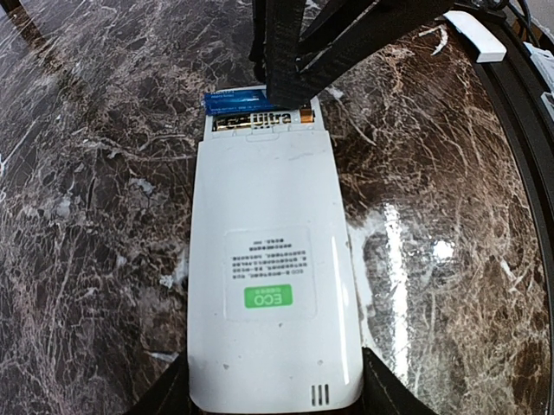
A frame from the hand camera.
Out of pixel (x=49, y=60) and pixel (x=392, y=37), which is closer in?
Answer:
Pixel (x=392, y=37) is nearer the lens.
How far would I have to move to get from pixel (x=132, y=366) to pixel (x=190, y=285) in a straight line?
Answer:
That's roughly 4.8cm.
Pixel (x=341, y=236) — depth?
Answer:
I'd say 9.7cm.
